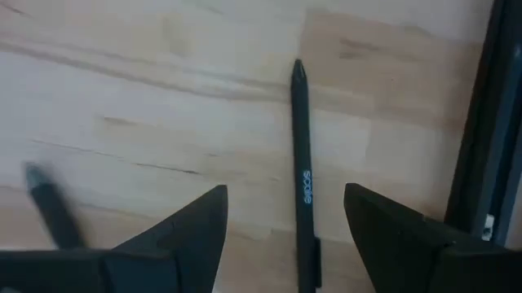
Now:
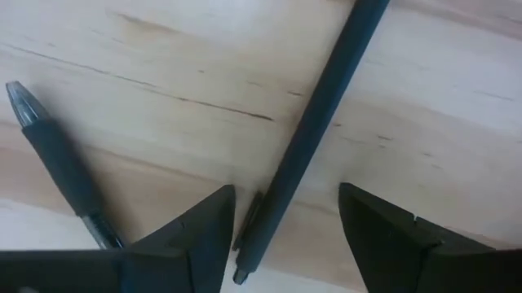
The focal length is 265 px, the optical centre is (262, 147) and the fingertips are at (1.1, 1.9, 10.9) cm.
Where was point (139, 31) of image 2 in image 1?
[111, 124]
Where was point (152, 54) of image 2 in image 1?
[118, 137]
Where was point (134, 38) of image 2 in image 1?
[108, 129]
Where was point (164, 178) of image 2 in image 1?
[125, 220]
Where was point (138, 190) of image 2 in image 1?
[104, 232]
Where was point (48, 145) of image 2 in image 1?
[45, 199]
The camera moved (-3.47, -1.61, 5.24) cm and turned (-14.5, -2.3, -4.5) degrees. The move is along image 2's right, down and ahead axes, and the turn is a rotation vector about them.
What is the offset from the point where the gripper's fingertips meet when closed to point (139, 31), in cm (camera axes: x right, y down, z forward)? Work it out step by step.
Match in image 1: (111, 124)
Lens distortion: small
Corrected for the turn = (111, 124) rotated by (14.5, 2.3, 4.5) degrees = (121, 43)
Disparity in x = 121 - 139 = -18 px
Pixels from centre = 121 - 262 = -141 px
Depth = (focal length * move right - pixels from centre * move ahead) / disparity = (265 * (-3.47) - (-141) * 5.24) / (-18) = (-919.55 - (-738.84)) / (-18) = -180.71 / (-18) = 10.0 cm
Right of the camera = (x - centre x) * depth / focal length = (139 - 262) * 10.0 / 265 = -4.6 cm
Down from the camera = (y - centre y) * depth / focal length = (31 - 147) * 10.0 / 265 = -4.4 cm
From the fingertips = (right, down, depth) - fingertips = (-4.6, -4.4, 10.0) - (1.1, 1.9, 10.9) = (-5.7, -6.3, -0.9) cm
Between the fingers? no
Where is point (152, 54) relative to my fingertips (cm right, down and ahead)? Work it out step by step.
Match in image 1: (118, 137)
Lens distortion: small
Corrected for the turn = (118, 137) rotated by (14.5, 2.3, 4.5) degrees = (129, 57)
Disparity in x = 129 - 152 = -23 px
Pixels from centre = 129 - 262 = -133 px
Depth = (focal length * move right - pixels from centre * move ahead) / disparity = (265 * (-3.47) - (-133) * 5.24) / (-23) = (-919.55 - (-696.92)) / (-23) = -222.63 / (-23) = 9.7 cm
Right of the camera = (x - centre x) * depth / focal length = (152 - 262) * 9.7 / 265 = -4.0 cm
Down from the camera = (y - centre y) * depth / focal length = (54 - 147) * 9.7 / 265 = -3.4 cm
From the fingertips = (right, down, depth) - fingertips = (-4.0, -3.4, 9.7) - (1.1, 1.9, 10.9) = (-5.1, -5.3, -1.2) cm
Between the fingers? no
